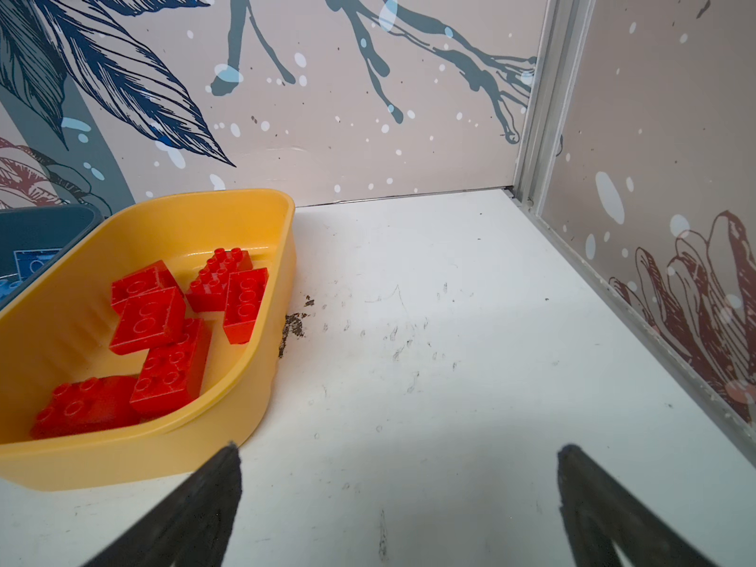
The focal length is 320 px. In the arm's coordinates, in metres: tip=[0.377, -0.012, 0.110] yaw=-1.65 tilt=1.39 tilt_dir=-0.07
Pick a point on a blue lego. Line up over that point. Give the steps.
Blue lego: pixel (28, 258)
Going straight down, the gripper lands at: (400, 566)
Error right in the image ≈ -0.350 m
Error up in the image ≈ 0.209 m
Image right, in the arm's axes = (cos(yaw), sin(yaw)) = (cos(-1.65), sin(-1.65)) = (-0.079, -0.997)
Image up, in the arm's axes = (-sin(yaw), cos(yaw)) = (0.997, -0.079)
Move = error right × image right + error up × image up = -0.350 × (-0.079, -0.997) + 0.209 × (0.997, -0.079) = (0.236, 0.332) m
New position = tip + move = (0.377, -0.012) + (0.236, 0.332) = (0.613, 0.320) m
Distance to move = √(0.236² + 0.332²) = 0.407 m
Lined up already (within 0.02 m)? 0.407 ≥ 0.02, so no
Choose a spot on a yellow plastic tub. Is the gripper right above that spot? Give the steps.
Yellow plastic tub: pixel (40, 345)
Going straight down, the gripper lands at: (400, 566)
Error right in the image ≈ -0.237 m
Error up in the image ≈ 0.101 m
Image right, in the arm's axes = (cos(yaw), sin(yaw)) = (cos(-1.65), sin(-1.65)) = (-0.079, -0.997)
Image up, in the arm's axes = (-sin(yaw), cos(yaw)) = (0.997, -0.079)
Move = error right × image right + error up × image up = -0.237 × (-0.079, -0.997) + 0.101 × (0.997, -0.079) = (0.119, 0.228) m
New position = tip + move = (0.377, -0.012) + (0.119, 0.228) = (0.496, 0.216) m
Distance to move = √(0.119² + 0.228²) = 0.257 m
Lined up (within 0.02 m)? 0.257 ≥ 0.02, so no
